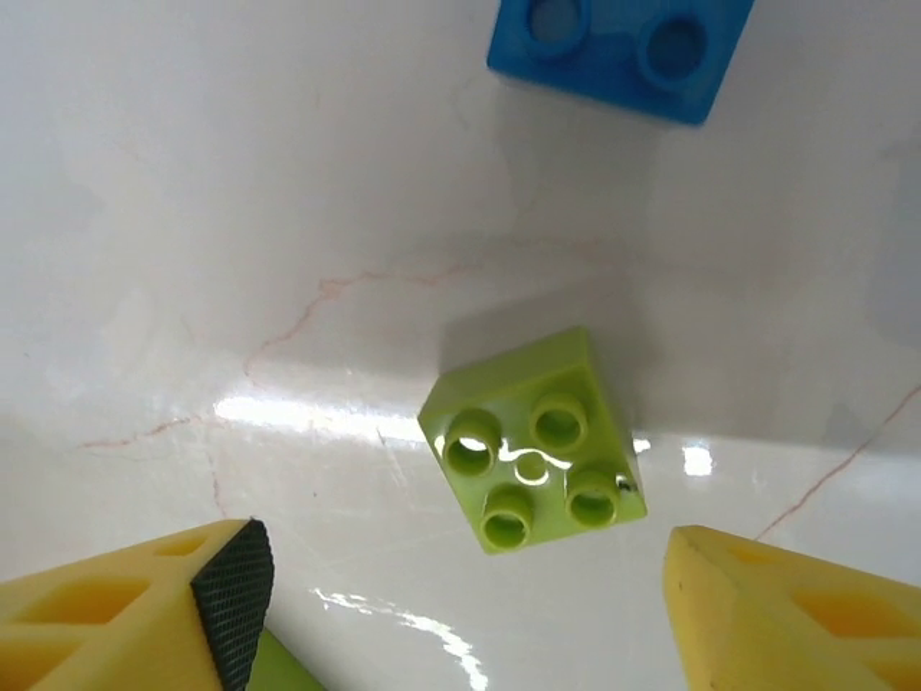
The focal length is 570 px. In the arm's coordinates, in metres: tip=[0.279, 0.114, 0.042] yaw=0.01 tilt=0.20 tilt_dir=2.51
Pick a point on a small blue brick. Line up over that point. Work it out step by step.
Small blue brick: at (622, 51)
Where the gripper would land: (475, 507)
Offset right in the picture: about 0.019 m
Offset up in the picture: about 0.076 m
Picture right, in the arm's axes = (cos(yaw), sin(yaw)) = (cos(0.01), sin(0.01)) = (1.000, 0.010)
Picture up, in the arm's axes = (-sin(yaw), cos(yaw)) = (-0.010, 1.000)
Move = offset right * picture right + offset up * picture up = 0.019 * (1.000, 0.010) + 0.076 * (-0.010, 1.000) = (0.018, 0.076) m
New position = tip + move = (0.279, 0.114) + (0.018, 0.076) = (0.297, 0.190) m
Distance to move = sqrt(0.018^2 + 0.076^2) = 0.078 m
Lined up before the move (within 0.02 m)? 0.078 >= 0.02, so no
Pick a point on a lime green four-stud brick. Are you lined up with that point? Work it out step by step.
Lime green four-stud brick: at (533, 439)
Where the gripper would land: (475, 507)
Offset right in the picture: about 0.010 m
Offset up in the picture: about 0.016 m
Picture right, in the arm's axes = (cos(yaw), sin(yaw)) = (cos(0.01), sin(0.01)) = (1.000, 0.010)
Picture up, in the arm's axes = (-sin(yaw), cos(yaw)) = (-0.010, 1.000)
Move = offset right * picture right + offset up * picture up = 0.010 * (1.000, 0.010) + 0.016 * (-0.010, 1.000) = (0.010, 0.016) m
New position = tip + move = (0.279, 0.114) + (0.010, 0.016) = (0.289, 0.130) m
Distance to move = sqrt(0.010^2 + 0.016^2) = 0.019 m
Lined up (within 0.02 m)? 0.019 < 0.02, so yes
